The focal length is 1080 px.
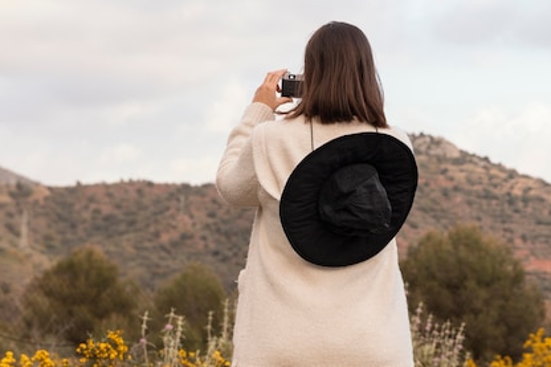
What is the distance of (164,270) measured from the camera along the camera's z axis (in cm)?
3608

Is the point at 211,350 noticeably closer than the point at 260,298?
No

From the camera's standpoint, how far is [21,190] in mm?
50386

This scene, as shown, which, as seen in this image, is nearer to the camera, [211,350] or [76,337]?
[211,350]

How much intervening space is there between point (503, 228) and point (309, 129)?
35207mm

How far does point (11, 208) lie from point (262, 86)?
45.4 metres

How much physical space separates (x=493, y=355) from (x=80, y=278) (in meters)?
7.31

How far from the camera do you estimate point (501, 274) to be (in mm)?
15557

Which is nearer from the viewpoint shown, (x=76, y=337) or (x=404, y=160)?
(x=404, y=160)

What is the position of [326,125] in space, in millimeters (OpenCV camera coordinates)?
(178, -203, 3776)

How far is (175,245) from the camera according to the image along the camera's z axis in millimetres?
41510

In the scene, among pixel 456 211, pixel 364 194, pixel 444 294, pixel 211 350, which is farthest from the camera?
pixel 456 211

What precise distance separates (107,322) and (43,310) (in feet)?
9.11

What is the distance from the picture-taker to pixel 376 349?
12.2 feet

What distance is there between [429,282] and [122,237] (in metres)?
29.7

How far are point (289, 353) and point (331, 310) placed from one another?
0.20 meters

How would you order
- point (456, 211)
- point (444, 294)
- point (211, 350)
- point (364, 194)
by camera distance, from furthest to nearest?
1. point (456, 211)
2. point (444, 294)
3. point (211, 350)
4. point (364, 194)

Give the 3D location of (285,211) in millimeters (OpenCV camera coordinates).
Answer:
(34, 95, 3710)

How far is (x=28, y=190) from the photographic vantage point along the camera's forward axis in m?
50.4

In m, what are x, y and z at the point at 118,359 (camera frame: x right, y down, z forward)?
(-0.89, 0.99, 6.18)

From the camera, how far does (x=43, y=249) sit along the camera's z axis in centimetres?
4260

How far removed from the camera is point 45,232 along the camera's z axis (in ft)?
150

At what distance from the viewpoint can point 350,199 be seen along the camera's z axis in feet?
12.1
